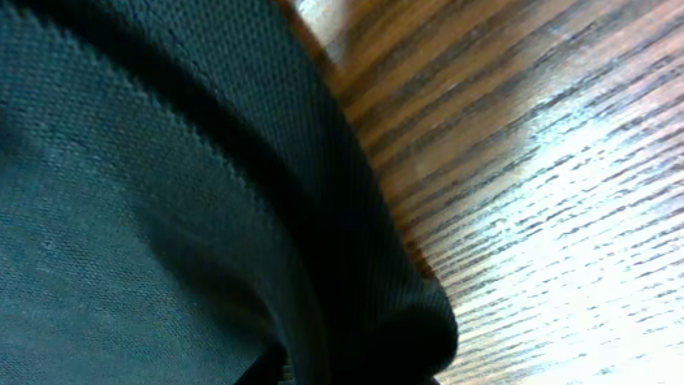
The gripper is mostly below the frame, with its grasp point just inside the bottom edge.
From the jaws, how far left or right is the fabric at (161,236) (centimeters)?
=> left 3.0 centimeters
